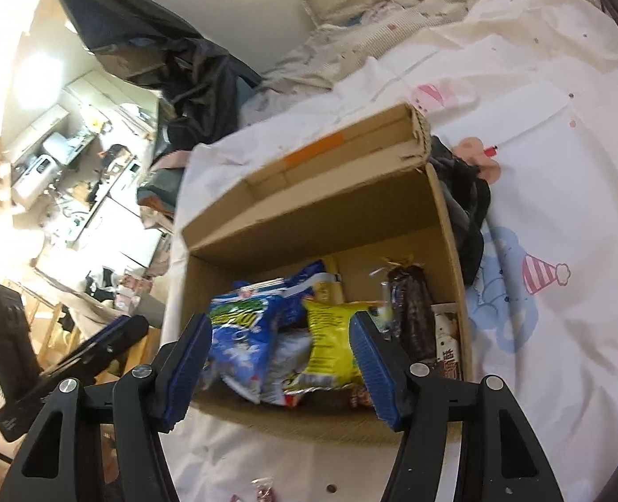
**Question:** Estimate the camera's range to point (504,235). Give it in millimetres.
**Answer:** Approx. 220 mm

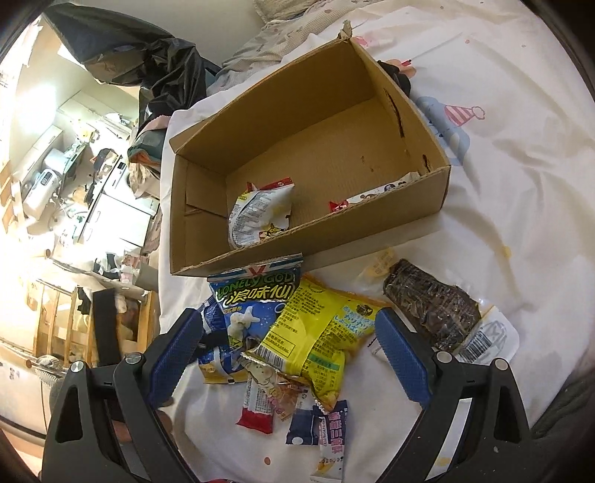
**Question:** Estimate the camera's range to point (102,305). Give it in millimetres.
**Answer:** Approx. 154 mm

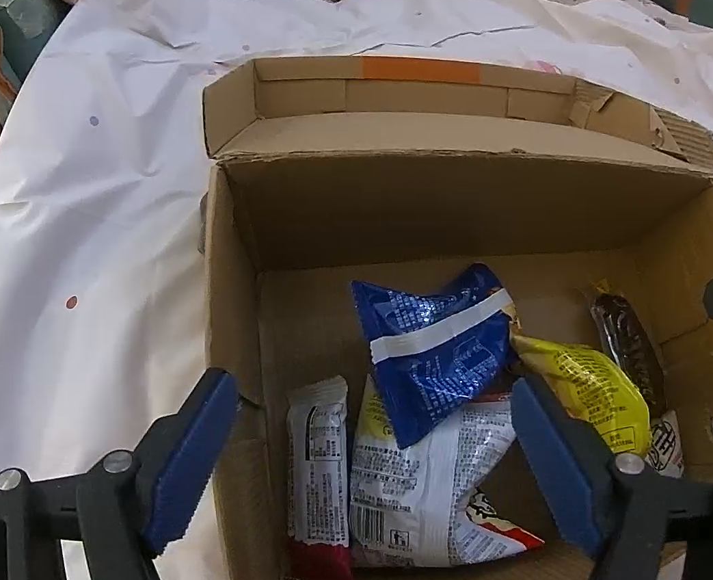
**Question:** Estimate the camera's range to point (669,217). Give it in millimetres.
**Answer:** Approx. 223 mm

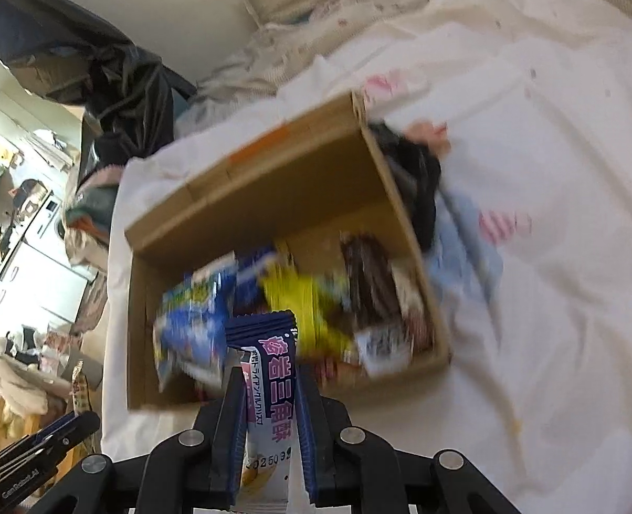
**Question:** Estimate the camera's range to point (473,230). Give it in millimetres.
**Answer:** Approx. 274 mm

